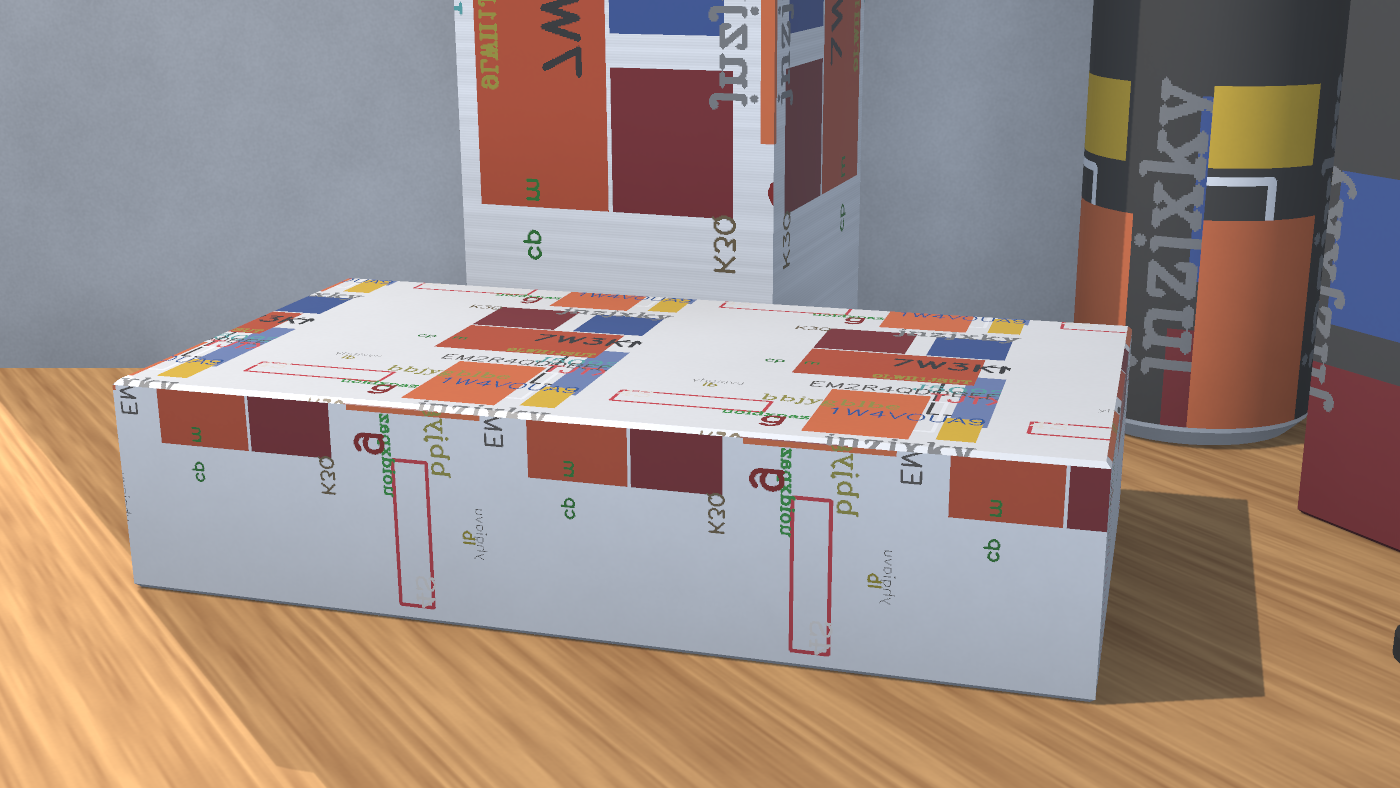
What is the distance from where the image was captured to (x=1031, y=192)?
405 millimetres

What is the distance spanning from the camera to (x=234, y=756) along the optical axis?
0.227 meters

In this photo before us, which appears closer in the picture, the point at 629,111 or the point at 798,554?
the point at 798,554

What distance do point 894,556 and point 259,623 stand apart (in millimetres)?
105

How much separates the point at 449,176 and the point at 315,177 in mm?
33

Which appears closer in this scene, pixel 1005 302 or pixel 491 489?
pixel 491 489

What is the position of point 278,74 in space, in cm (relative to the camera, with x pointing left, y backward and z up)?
(10.2, -39.9, 7.8)

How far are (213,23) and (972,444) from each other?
242 millimetres

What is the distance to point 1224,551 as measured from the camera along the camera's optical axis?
297 millimetres

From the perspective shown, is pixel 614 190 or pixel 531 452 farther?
pixel 614 190

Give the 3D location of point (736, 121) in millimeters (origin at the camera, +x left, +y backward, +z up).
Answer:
(-7, -318, 53)

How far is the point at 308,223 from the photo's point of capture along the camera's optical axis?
409mm

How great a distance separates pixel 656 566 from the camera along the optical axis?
25.4cm

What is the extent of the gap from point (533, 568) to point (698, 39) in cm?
11.4

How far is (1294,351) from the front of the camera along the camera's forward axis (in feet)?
1.151

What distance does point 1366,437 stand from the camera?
0.299m

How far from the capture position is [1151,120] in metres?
0.339

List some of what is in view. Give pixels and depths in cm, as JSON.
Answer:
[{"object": "box", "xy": [650, 475], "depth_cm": 25.0}]
